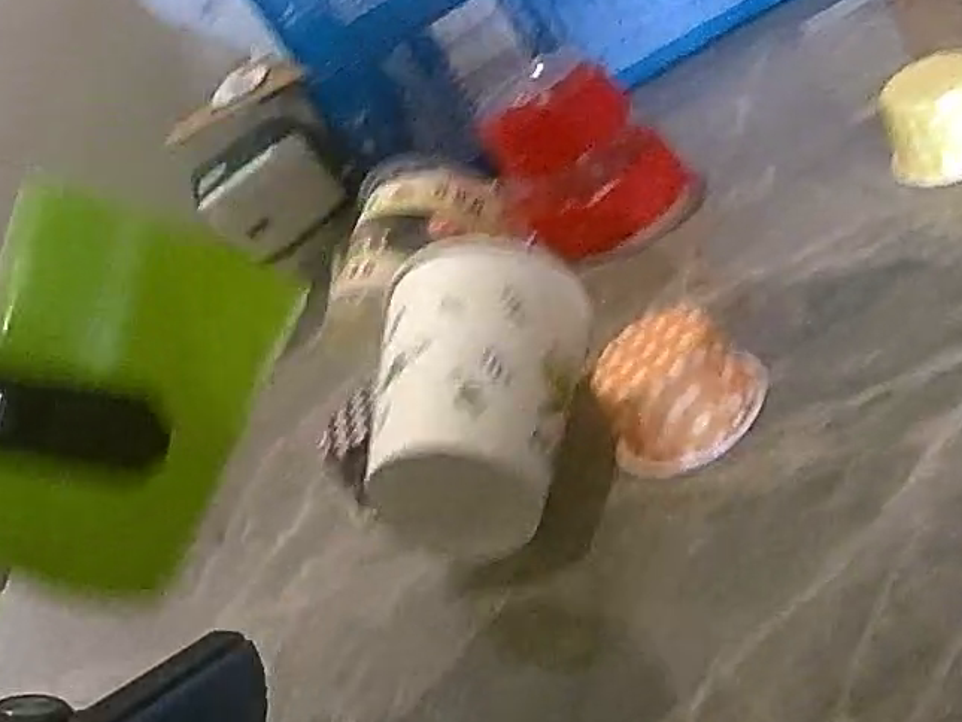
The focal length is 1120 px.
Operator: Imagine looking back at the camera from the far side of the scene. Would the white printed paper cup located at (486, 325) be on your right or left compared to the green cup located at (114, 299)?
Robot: left
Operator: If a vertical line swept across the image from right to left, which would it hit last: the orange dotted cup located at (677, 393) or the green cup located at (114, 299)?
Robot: the green cup
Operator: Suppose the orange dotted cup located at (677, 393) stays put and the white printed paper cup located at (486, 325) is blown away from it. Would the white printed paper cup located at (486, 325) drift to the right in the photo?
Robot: no
